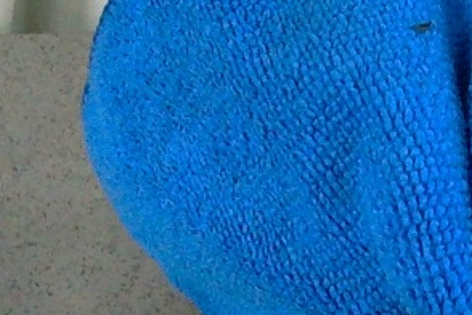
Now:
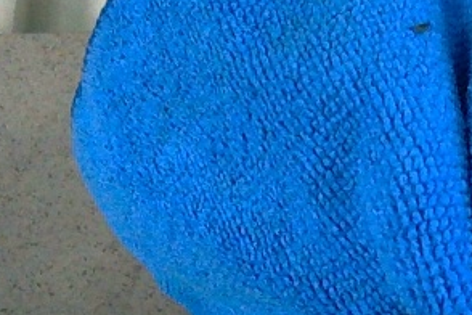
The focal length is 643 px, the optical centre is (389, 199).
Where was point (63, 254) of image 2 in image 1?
[61, 254]
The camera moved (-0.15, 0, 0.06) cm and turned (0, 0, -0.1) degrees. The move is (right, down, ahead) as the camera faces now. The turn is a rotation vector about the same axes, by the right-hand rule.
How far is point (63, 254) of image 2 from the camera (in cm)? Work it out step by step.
Same point in image 1: (61, 254)
Lens distortion: small
Corrected for the turn = (61, 254) rotated by (0, 0, 0.1) degrees = (61, 253)
Parallax in x = 61 - 63 = -2 px, too small to triangulate
Depth ≈ 36.3 cm
